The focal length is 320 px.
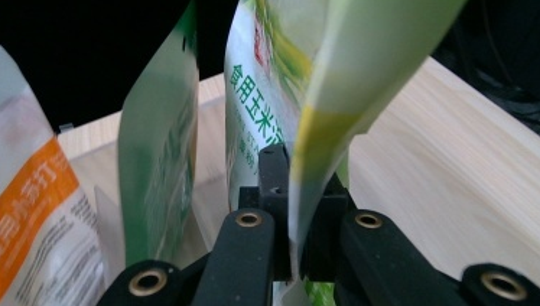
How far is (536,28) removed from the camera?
3.462ft

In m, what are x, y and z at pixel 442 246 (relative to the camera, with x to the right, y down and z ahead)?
(0.146, 0.079, 0.273)

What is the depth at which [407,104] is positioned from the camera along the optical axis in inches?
14.83

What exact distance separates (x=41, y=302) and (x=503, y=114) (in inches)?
17.83

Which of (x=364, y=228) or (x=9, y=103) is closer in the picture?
(x=364, y=228)

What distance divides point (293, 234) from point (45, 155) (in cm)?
20.8

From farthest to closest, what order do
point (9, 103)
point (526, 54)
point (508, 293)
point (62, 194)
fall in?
point (526, 54) > point (62, 194) > point (9, 103) > point (508, 293)

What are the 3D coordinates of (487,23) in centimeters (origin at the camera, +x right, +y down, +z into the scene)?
(79.8, -47.6, 116.6)

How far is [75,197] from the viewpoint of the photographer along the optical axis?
221 millimetres

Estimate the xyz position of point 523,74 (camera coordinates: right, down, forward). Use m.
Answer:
(0.913, -0.285, 1.154)

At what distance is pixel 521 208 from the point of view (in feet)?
0.93

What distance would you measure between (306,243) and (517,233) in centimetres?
28.0

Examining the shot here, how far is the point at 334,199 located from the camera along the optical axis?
0.250 ft

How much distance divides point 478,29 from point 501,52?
12.0 centimetres

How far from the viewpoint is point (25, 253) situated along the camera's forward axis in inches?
7.32

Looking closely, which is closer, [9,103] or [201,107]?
[9,103]

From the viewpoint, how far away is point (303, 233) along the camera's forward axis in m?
0.08

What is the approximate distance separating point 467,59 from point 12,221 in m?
1.48

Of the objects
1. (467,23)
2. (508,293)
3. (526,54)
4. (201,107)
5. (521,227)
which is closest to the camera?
(508,293)

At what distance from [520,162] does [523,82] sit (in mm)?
1127

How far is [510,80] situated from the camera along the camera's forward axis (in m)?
1.20

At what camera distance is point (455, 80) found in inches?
15.46
